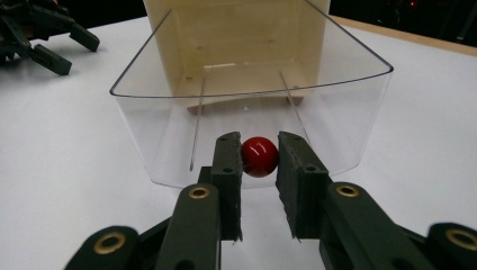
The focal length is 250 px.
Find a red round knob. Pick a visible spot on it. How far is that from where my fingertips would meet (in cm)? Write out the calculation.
Where the fingertips would meet: at (257, 149), depth ~ 11.2 cm
Red round knob: at (259, 149), depth ~ 9.5 cm
Ahead = object depth - fingertip depth = 9.5 - 11.2 = -1.7 cm
Right of the fingertips ~ -0.1 cm
Down from the fingertips ~ -0.1 cm
Straight-line distance = sqrt(ahead**2 + right**2 + down**2) = sqrt((-1.7)**2 + (-0.1)**2 + (-0.1)**2) = 1.7 cm
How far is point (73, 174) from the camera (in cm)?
18.3
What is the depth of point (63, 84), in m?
0.299
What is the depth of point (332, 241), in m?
0.070
